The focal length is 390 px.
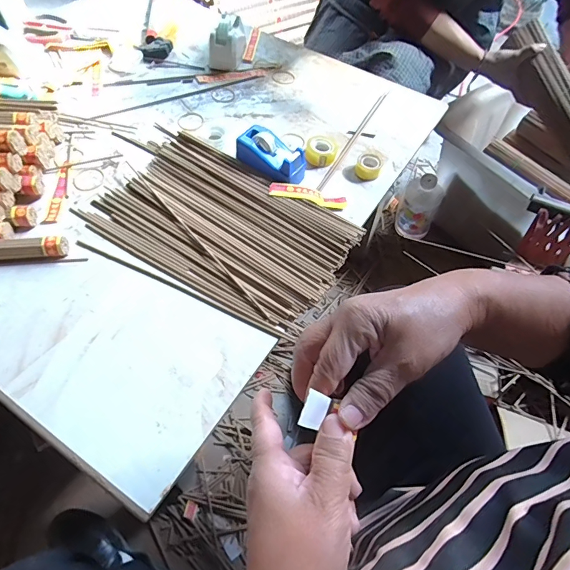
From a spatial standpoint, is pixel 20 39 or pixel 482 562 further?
pixel 20 39

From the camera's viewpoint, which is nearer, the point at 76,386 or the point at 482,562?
the point at 482,562

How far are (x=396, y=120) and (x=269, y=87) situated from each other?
0.779 ft

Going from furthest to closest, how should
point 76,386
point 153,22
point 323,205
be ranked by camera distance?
point 153,22, point 323,205, point 76,386

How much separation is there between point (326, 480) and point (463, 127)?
982mm

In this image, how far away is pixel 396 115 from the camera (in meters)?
0.687

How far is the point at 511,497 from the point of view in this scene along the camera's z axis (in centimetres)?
21.2

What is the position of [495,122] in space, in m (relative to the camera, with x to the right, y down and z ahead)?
(0.535, -0.413, 1.002)

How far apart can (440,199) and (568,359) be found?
0.777 m

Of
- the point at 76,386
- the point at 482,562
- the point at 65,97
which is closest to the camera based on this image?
the point at 482,562

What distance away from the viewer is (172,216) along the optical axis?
1.718ft

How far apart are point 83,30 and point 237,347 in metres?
0.739

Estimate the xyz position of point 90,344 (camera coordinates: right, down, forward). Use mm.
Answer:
(-215, 66, 435)

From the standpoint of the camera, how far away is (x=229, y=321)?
1.510ft

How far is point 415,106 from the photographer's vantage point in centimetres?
71.3

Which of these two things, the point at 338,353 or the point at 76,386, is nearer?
the point at 338,353

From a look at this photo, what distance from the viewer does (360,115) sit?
684 mm

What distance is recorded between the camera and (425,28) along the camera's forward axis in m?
0.786

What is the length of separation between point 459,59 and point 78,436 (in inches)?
37.15

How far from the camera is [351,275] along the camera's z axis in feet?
3.346

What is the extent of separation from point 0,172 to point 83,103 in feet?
0.805

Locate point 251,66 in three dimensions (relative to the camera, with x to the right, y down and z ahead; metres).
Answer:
(-0.065, -0.419, 0.755)

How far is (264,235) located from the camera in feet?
1.711
